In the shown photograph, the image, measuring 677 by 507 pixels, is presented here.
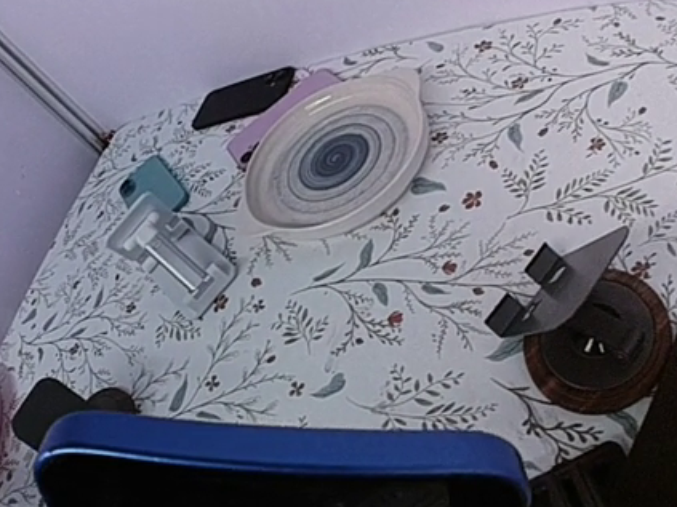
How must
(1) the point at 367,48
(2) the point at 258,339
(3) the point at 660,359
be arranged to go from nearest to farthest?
(3) the point at 660,359, (2) the point at 258,339, (1) the point at 367,48

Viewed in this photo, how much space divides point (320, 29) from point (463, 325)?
39.6 cm

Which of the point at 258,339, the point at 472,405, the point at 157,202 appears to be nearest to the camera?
the point at 472,405

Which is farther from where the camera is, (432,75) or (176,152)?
(176,152)

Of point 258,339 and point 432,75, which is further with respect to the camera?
point 432,75

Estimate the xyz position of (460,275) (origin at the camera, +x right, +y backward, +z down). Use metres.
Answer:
(0.086, -0.379, 0.016)

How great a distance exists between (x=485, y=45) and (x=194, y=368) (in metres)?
0.412

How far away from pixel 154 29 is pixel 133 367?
436 millimetres

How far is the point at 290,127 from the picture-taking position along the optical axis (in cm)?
55.1

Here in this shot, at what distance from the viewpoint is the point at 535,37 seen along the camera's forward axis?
478mm

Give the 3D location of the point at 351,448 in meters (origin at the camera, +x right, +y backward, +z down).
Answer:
(0.002, -0.065, 0.024)

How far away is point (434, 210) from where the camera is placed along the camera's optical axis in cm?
42.2

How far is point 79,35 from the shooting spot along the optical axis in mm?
677

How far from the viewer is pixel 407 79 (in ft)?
1.592

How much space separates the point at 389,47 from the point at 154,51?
32.6cm

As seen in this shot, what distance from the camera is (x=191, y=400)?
43.0 centimetres

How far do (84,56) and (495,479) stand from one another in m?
0.825

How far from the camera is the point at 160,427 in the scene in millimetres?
65

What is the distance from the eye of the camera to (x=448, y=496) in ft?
0.221

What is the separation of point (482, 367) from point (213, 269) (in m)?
0.252

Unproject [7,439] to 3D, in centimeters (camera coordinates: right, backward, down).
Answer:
(-37.8, -52.3, 21.8)

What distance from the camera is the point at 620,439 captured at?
0.267 m

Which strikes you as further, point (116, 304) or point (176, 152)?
point (176, 152)
